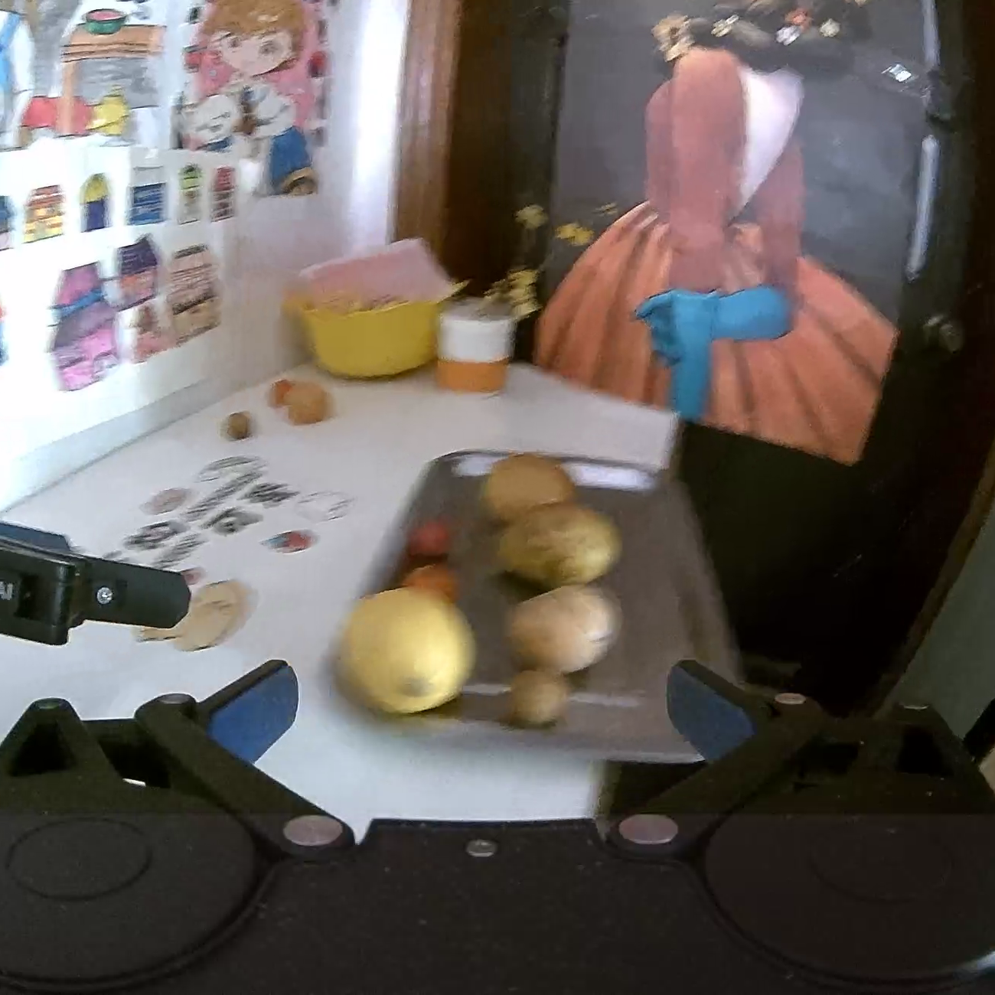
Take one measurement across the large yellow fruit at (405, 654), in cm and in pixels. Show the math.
Actual span: about 5.6 cm
Opposite edges: (405, 588), (405, 715)
Span in pixels = 715 - 588 = 127 px
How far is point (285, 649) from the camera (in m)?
0.285
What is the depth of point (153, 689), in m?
0.246
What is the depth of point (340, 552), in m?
0.366
